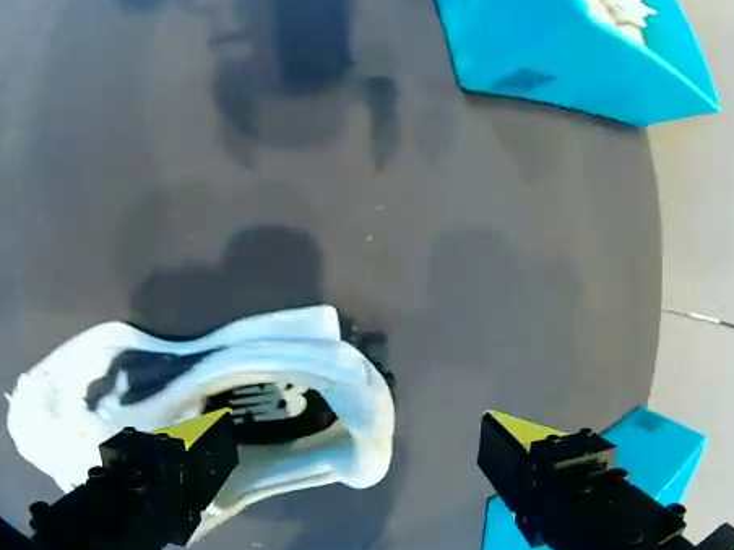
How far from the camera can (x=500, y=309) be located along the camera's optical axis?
0.902 ft

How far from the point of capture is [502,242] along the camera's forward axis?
270 mm

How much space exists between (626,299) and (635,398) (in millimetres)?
176

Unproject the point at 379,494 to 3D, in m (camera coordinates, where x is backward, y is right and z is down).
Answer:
(-0.263, 0.012, 0.197)

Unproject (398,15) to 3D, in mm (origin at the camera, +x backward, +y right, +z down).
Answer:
(-230, 28, -223)

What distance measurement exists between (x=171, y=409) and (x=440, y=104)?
0.273 m

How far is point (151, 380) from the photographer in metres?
0.145

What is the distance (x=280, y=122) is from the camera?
0.216 m

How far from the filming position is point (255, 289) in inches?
8.75

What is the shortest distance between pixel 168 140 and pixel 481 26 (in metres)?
0.243

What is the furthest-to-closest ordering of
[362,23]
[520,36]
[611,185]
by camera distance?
[611,185], [362,23], [520,36]

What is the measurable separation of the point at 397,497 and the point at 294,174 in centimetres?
28.9

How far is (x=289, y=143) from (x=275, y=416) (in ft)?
0.587

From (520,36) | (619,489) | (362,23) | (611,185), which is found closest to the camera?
(619,489)

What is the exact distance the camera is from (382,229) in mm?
242

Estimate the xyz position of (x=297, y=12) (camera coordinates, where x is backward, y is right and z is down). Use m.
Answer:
(-0.209, -0.053, -0.211)

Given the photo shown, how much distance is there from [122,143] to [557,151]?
373 mm

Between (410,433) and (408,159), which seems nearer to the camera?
(408,159)

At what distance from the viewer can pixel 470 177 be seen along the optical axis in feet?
0.844

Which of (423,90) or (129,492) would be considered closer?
(129,492)

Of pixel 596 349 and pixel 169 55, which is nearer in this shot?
pixel 169 55

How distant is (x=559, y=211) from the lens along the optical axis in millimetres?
286

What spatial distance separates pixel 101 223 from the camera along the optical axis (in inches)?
7.38
